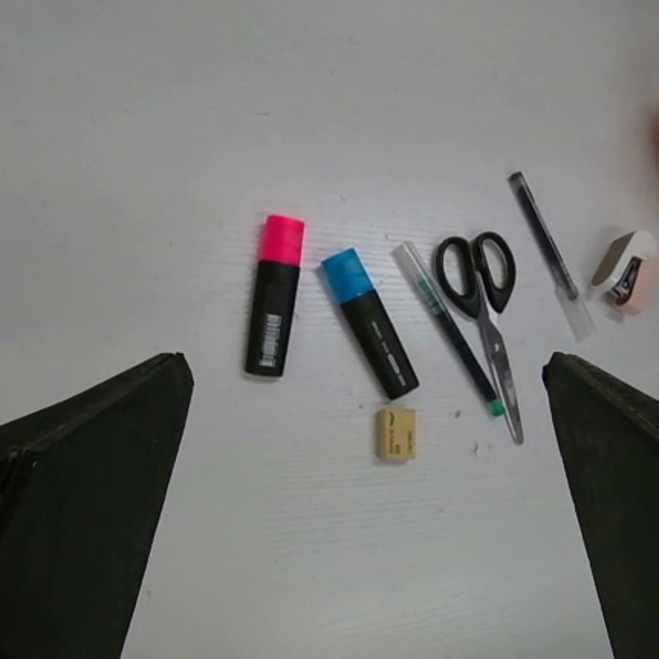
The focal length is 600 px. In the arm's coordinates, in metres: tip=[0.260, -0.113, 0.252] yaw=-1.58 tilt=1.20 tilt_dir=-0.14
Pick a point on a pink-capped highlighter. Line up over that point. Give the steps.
Pink-capped highlighter: pixel (280, 257)
Spot straight below the gripper: (253, 431)
Error right in the picture ≈ 0.009 m
Error up in the picture ≈ 0.109 m
Picture right, in the arm's axes = (cos(yaw), sin(yaw)) = (cos(-1.58), sin(-1.58)) = (-0.009, -1.000)
Picture up, in the arm's axes = (-sin(yaw), cos(yaw)) = (1.000, -0.009)
Move = error right × picture right + error up × picture up = 0.009 × (-0.009, -1.000) + 0.109 × (1.000, -0.009) = (0.109, -0.010) m
Target = tip + move = (0.260, -0.113) + (0.109, -0.010) = (0.369, -0.123) m
Length of the move = √(0.109² + (-0.010)²) = 0.109 m
Lined up before moving (within 0.02 m)? 0.109 ≥ 0.02, so no
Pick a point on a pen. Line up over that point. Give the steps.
Pen: pixel (412, 265)
Spot straight below the gripper: (253, 431)
Error right in the picture ≈ 0.104 m
Error up in the picture ≈ 0.119 m
Picture right, in the arm's axes = (cos(yaw), sin(yaw)) = (cos(-1.58), sin(-1.58)) = (-0.009, -1.000)
Picture up, in the arm's axes = (-sin(yaw), cos(yaw)) = (1.000, -0.009)
Move = error right × picture right + error up × picture up = 0.104 × (-0.009, -1.000) + 0.119 × (1.000, -0.009) = (0.118, -0.105) m
Target = tip + move = (0.260, -0.113) + (0.118, -0.105) = (0.378, -0.218) m
Length of the move = √(0.118² + (-0.105)²) = 0.158 m
Lined up before moving (within 0.02 m)? 0.158 ≥ 0.02, so no
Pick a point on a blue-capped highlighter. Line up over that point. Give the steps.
Blue-capped highlighter: pixel (350, 285)
Spot straight below the gripper: (253, 431)
Error right in the picture ≈ 0.056 m
Error up in the picture ≈ 0.096 m
Picture right, in the arm's axes = (cos(yaw), sin(yaw)) = (cos(-1.58), sin(-1.58)) = (-0.009, -1.000)
Picture up, in the arm's axes = (-sin(yaw), cos(yaw)) = (1.000, -0.009)
Move = error right × picture right + error up × picture up = 0.056 × (-0.009, -1.000) + 0.096 × (1.000, -0.009) = (0.095, -0.057) m
Target = tip + move = (0.260, -0.113) + (0.095, -0.057) = (0.355, -0.170) m
Length of the move = √(0.095² + (-0.057)²) = 0.111 m
Lined up before moving (within 0.02 m)? 0.111 ≥ 0.02, so no
